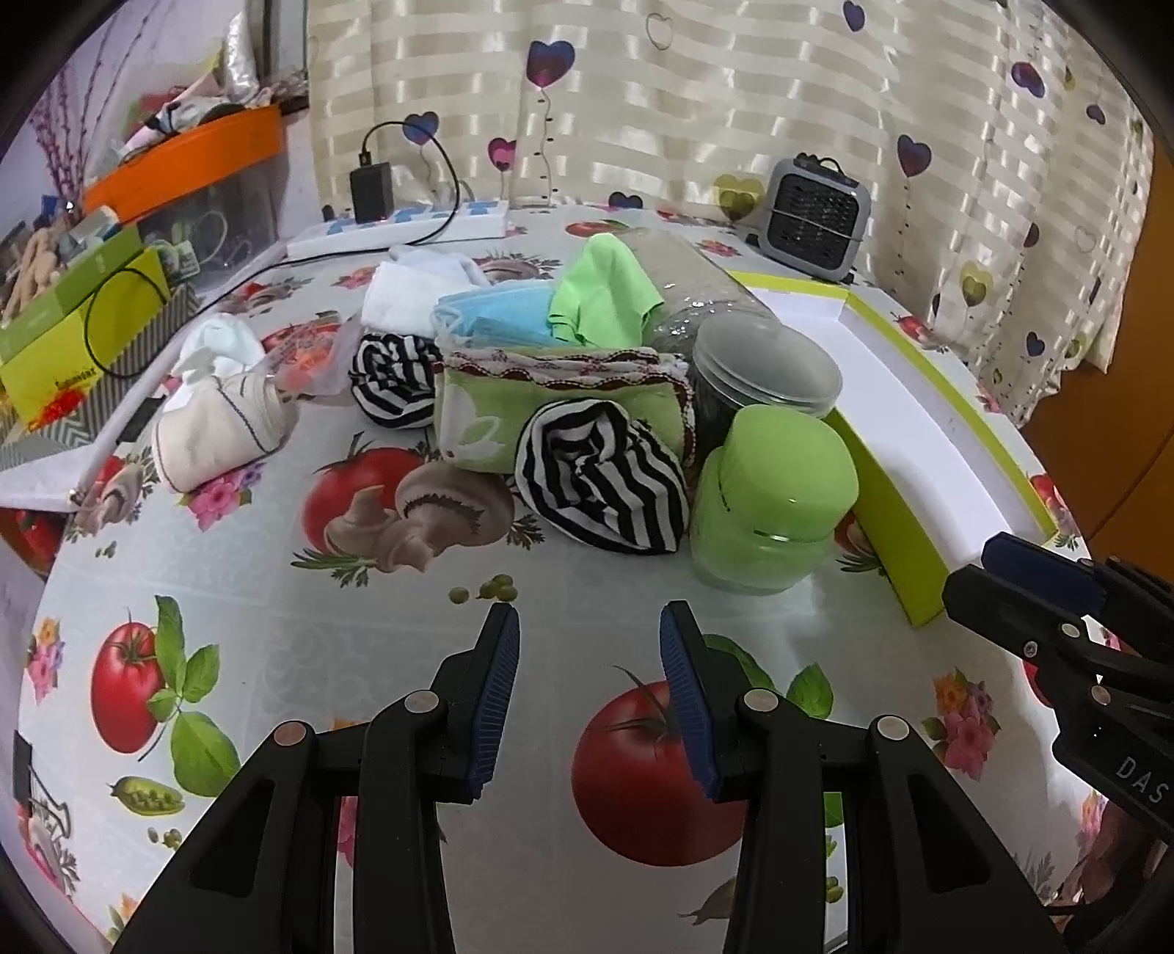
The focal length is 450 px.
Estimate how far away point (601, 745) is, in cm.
13.4
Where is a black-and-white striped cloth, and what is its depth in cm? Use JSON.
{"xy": [593, 468], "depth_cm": 15.6}
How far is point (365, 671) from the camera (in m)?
0.141
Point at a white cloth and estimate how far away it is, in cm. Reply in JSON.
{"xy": [234, 419], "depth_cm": 17.0}
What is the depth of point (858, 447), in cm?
19.1
